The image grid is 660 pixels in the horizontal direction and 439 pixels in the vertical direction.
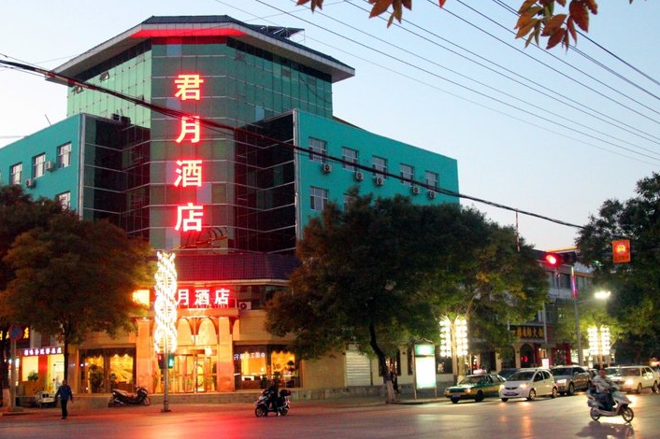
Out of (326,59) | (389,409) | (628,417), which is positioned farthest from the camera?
(326,59)

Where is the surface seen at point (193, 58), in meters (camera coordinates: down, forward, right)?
(-11.34, 56.42, -9.63)

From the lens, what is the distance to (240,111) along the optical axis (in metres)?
56.9

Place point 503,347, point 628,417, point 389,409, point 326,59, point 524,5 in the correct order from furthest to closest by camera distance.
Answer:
1. point 326,59
2. point 503,347
3. point 389,409
4. point 628,417
5. point 524,5

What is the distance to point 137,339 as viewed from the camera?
48.2m

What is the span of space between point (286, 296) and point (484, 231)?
475 inches

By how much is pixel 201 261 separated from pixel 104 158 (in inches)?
558

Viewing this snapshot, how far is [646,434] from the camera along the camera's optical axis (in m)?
19.1

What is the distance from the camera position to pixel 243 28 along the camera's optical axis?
56842 millimetres

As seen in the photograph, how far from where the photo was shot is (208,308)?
47.1 metres

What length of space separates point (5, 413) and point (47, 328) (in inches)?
256

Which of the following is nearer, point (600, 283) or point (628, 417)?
point (628, 417)

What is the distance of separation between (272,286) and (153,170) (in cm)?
1228

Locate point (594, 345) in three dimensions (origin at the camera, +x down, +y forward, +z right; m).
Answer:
(9.43, 60.28, 19.81)

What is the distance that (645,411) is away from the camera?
90.0ft

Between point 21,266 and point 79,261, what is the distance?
8.99 feet

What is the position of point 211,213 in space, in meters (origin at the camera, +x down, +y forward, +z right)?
(-0.41, 53.87, -7.96)

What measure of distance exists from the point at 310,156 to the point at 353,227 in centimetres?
1515

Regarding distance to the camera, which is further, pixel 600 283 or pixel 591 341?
pixel 591 341

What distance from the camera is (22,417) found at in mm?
37883

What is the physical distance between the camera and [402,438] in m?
19.6

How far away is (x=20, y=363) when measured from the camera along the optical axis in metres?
54.4

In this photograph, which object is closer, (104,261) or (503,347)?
(104,261)
